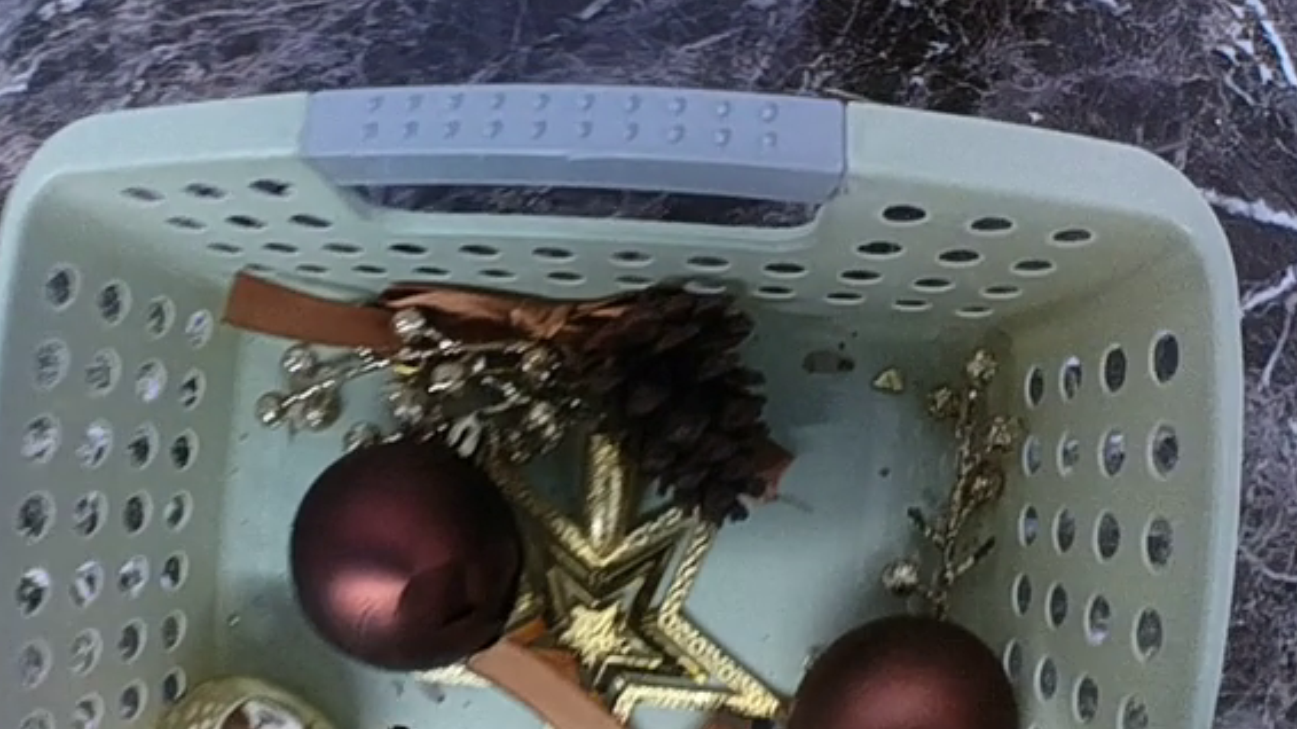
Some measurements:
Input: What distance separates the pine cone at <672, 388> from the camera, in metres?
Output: about 0.152 m
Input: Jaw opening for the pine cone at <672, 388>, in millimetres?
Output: about 30 mm
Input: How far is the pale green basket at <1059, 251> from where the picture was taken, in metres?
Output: about 0.113 m
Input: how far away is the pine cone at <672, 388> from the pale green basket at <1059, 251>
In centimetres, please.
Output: about 7.7 cm
